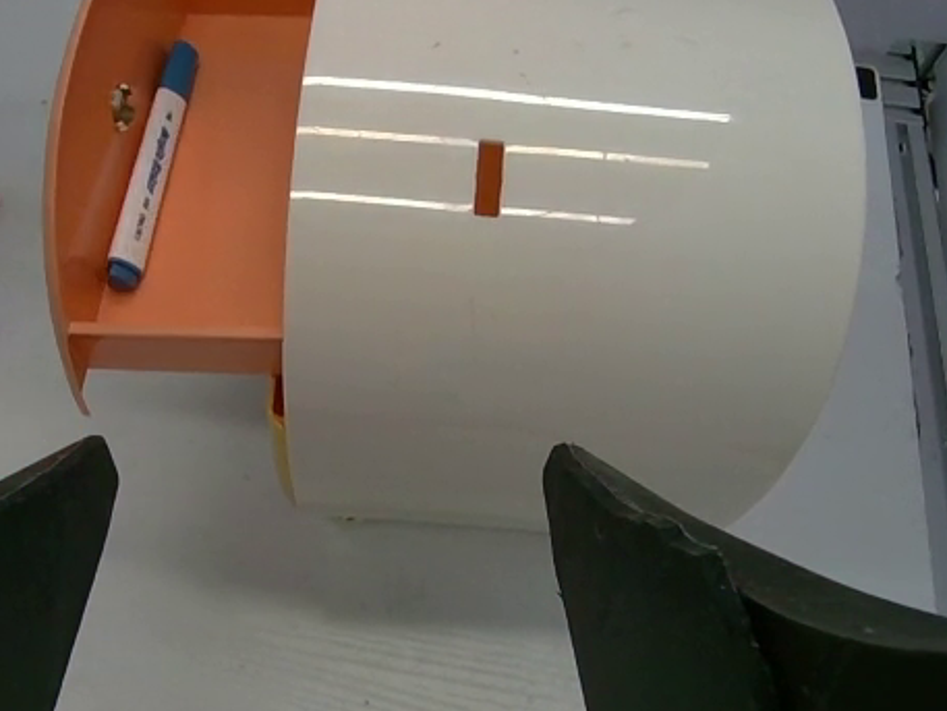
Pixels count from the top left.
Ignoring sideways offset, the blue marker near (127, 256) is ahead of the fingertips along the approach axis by 12.6 cm.
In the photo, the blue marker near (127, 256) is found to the left of the gripper.
